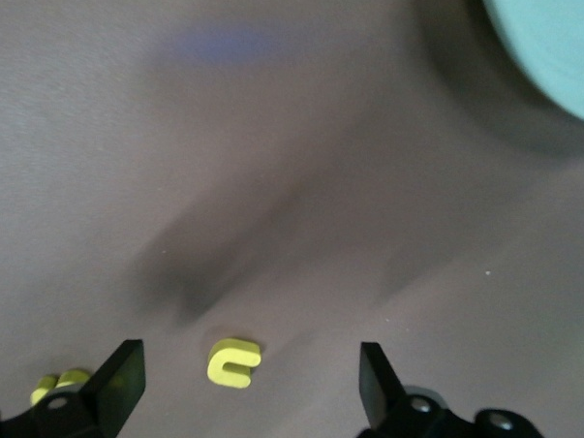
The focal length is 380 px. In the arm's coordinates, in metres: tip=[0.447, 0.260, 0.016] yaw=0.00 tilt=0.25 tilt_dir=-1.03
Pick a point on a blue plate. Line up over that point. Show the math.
Blue plate: at (539, 16)
Going straight down, the gripper lands at: (251, 319)
Gap right in the picture ≈ 0.117 m
Gap up in the picture ≈ 0.135 m
Picture right, in the arm's axes = (cos(yaw), sin(yaw)) = (cos(0.00), sin(0.00)) = (1.000, 0.000)
Picture up, in the arm's axes = (-sin(yaw), cos(yaw)) = (0.000, 1.000)
Move = gap right · picture right + gap up · picture up = 0.117 · (1.000, 0.000) + 0.135 · (0.000, 1.000) = (0.117, 0.135) m
Goal = tip + move = (0.447, 0.260) + (0.117, 0.135) = (0.564, 0.395) m
Distance to move = √(0.117² + 0.135²) = 0.179 m
Lined up before the move (within 0.02 m)? 0.179 ≥ 0.02, so no
